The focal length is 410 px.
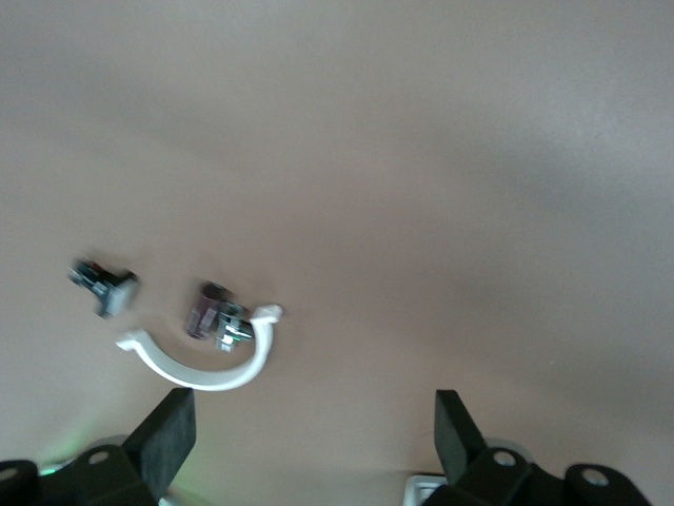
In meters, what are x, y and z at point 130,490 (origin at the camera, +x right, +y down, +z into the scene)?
(-0.045, 0.050, 0.087)

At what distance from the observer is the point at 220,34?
0.34 meters

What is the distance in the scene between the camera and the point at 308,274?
441 mm

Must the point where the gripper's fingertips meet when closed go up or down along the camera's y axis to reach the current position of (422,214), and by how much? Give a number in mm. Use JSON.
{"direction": "up", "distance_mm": 105}

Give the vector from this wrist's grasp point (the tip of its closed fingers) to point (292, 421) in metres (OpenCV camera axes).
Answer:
(-0.054, 0.155, 0.377)

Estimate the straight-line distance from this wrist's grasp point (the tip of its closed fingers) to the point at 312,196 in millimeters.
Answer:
268

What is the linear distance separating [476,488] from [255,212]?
0.36 meters

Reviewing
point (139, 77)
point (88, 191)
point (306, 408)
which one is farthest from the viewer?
point (306, 408)

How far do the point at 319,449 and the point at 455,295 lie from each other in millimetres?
298

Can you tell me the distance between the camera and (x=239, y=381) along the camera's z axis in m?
0.50

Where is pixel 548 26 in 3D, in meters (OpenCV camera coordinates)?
(0.168, -0.186, 0.326)

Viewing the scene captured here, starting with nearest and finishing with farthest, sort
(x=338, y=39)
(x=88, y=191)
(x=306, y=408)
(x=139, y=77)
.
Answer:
(x=338, y=39)
(x=139, y=77)
(x=88, y=191)
(x=306, y=408)

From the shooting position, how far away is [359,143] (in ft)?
1.24

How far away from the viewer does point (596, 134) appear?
14.20 inches

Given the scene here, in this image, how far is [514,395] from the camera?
1.643 feet

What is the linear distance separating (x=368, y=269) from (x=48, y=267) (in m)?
0.36

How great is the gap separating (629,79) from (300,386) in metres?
0.46

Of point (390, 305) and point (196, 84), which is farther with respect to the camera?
point (390, 305)

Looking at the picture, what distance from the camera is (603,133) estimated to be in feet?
1.18

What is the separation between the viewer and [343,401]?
1.707 feet

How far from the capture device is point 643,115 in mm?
351

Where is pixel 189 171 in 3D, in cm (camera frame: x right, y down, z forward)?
(-14.8, -8.4, 39.8)

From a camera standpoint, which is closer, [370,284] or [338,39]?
[338,39]

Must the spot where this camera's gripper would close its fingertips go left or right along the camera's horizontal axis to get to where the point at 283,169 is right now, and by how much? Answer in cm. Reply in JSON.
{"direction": "left", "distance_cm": 4.4}

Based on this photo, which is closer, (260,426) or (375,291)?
(375,291)

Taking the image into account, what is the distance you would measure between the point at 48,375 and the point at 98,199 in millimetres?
278

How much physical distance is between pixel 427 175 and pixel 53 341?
49.0cm
